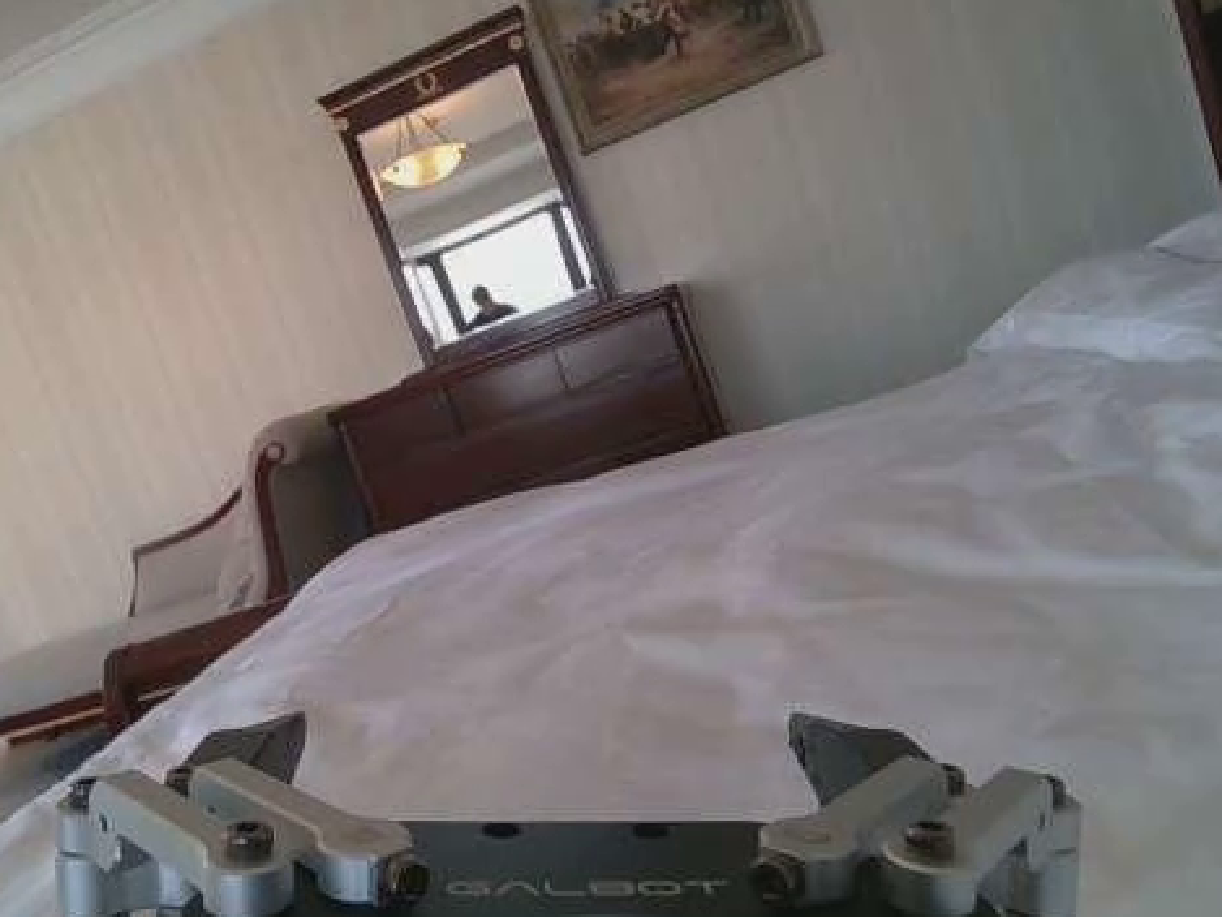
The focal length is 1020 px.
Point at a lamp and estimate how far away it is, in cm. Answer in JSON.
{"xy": [423, 165], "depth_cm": 342.4}
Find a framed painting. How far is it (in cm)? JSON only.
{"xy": [678, 9], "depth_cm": 317.9}
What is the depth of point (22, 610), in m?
4.202
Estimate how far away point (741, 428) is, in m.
3.404
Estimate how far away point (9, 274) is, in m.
3.900
